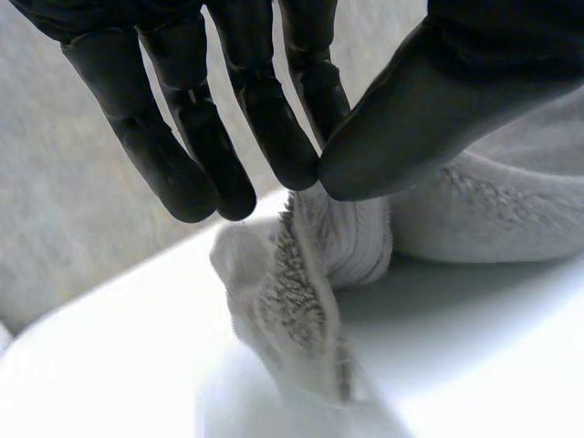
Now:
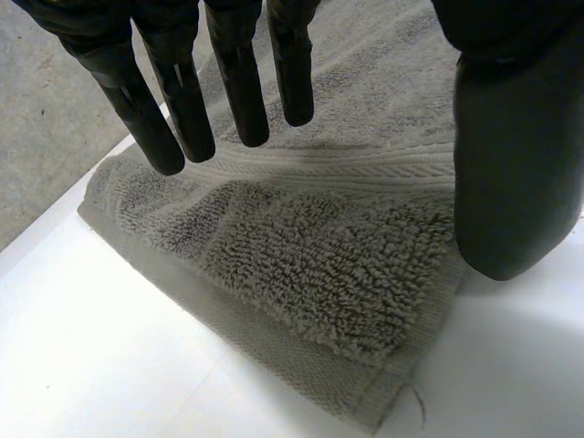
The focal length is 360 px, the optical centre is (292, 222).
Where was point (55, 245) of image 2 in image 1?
[174, 300]
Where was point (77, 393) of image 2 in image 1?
out of view
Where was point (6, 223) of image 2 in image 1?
[131, 253]
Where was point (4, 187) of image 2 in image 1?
[140, 222]
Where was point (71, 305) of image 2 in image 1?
[192, 391]
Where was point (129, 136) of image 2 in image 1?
hidden
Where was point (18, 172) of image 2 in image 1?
[156, 213]
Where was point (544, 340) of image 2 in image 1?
out of view
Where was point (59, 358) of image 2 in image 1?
out of view
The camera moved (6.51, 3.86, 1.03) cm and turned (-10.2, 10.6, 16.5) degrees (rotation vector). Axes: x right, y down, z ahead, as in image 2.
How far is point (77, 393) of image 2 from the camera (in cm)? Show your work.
Match in image 1: out of view, so can't triangulate
Depth ≈ 17.0 cm
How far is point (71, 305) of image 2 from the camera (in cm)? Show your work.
Match in image 1: (192, 391)
Lens distortion: small
Corrected for the turn = (192, 391) rotated by (10.2, -10.6, -16.5) degrees = (171, 356)
Disparity in x = 171 - 71 = 100 px
Pixels from centre = 171 - 292 = -121 px
Depth = (focal length * move right - pixels from centre * move ahead) / disparity = (360 * 6.51 - (-121) * 1.03) / 100 = (2343.6 - (-124.63)) / 100 = 2468.23 / 100 = 24.7 cm
